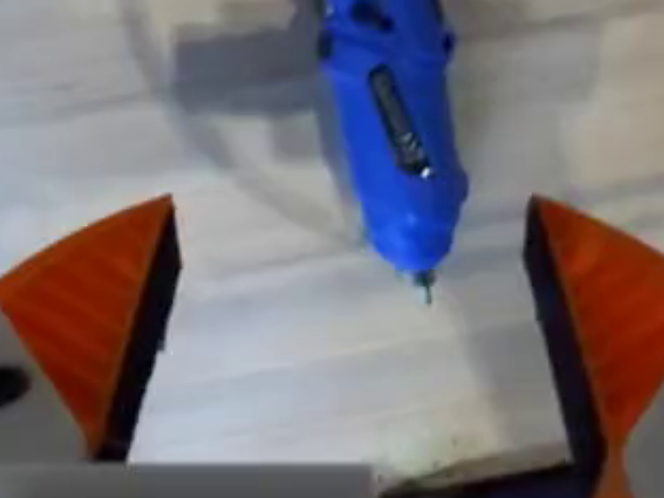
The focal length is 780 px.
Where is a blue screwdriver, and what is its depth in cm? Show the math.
Location: (385, 41)
Opposite edges: (322, 61), (454, 36)
Size in pixels = √((454 − 322)² + (61 − 36)²) = 134 px
Physical size ≈ 5.3 cm
Depth = focal length × physical size ÷ size in pixels = 780 × 5.3 ÷ 134 = 30.9 cm
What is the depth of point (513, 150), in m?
0.36
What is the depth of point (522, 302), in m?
0.39
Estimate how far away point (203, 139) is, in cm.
34.7
